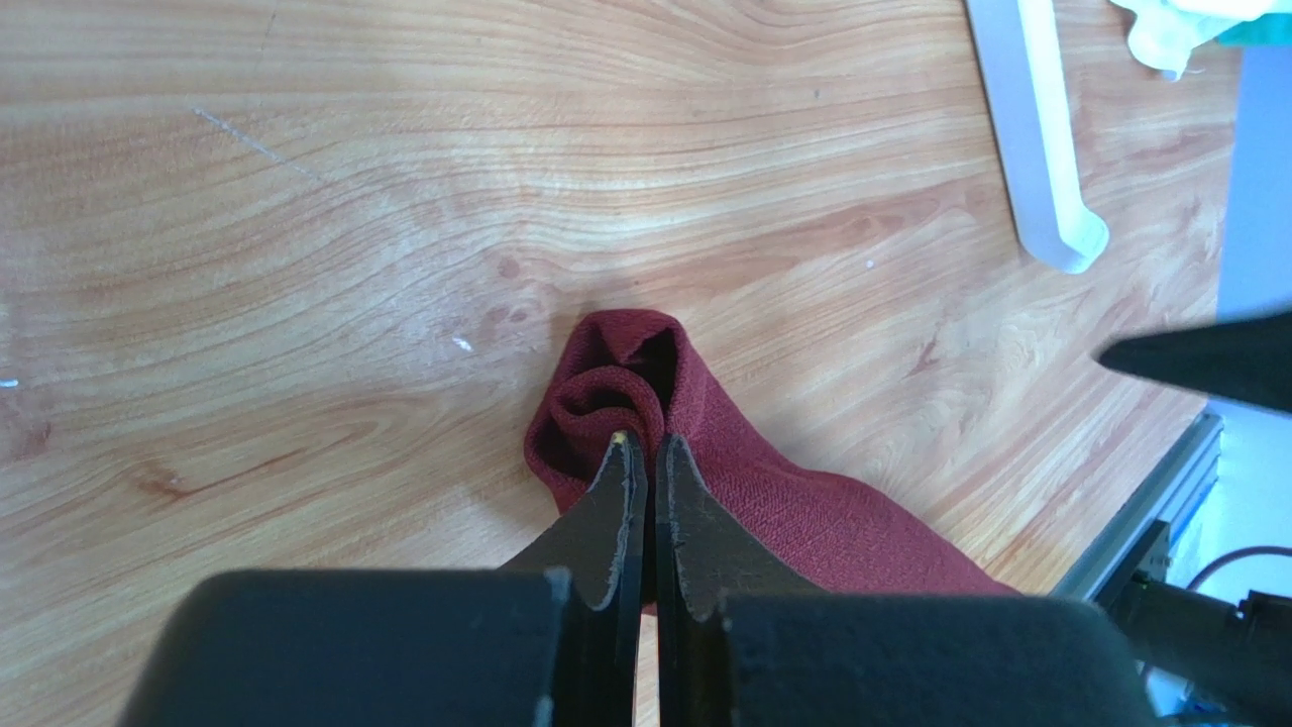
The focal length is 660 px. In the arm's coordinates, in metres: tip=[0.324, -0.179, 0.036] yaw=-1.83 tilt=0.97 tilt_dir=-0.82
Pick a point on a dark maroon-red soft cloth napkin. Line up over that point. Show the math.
Dark maroon-red soft cloth napkin: at (634, 382)
Going straight down, the gripper lands at: (584, 432)
Error right in the picture: about -0.001 m
Error up in the picture: about 0.016 m
Picture right, in the arm's axes = (cos(yaw), sin(yaw)) = (cos(-1.83), sin(-1.83)) = (-0.256, -0.967)
Picture up, in the arm's axes = (-sin(yaw), cos(yaw)) = (0.967, -0.256)
Move = error right * picture right + error up * picture up = -0.001 * (-0.256, -0.967) + 0.016 * (0.967, -0.256) = (0.016, -0.003) m
Goal = tip + move = (0.324, -0.179) + (0.016, -0.003) = (0.340, -0.182) m
Distance to move = sqrt(0.016^2 + (-0.003)^2) = 0.016 m
Lined up to begin with (within 0.02 m)? 0.016 < 0.02, so yes
